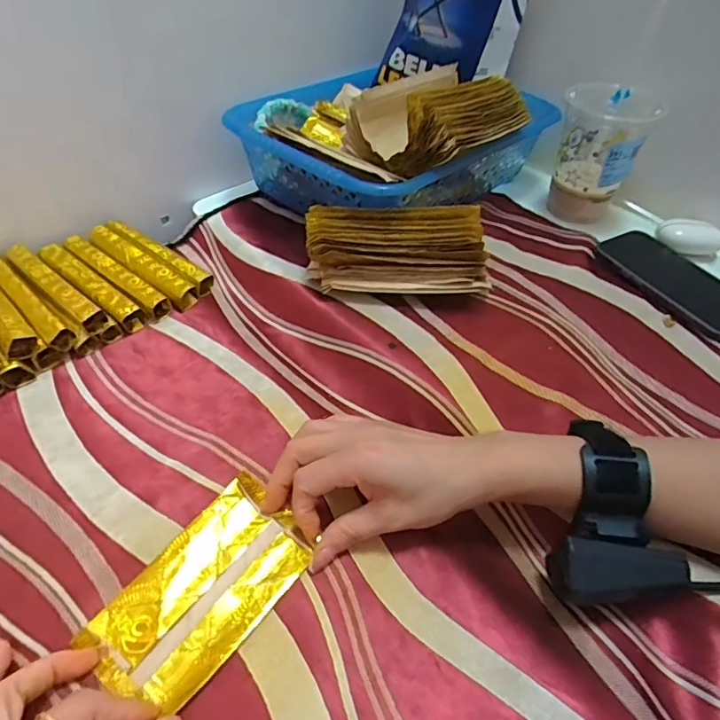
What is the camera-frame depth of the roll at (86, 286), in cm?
45.5
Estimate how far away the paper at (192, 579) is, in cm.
29.4
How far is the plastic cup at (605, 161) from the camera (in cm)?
54.5
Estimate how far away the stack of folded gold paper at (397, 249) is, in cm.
45.5
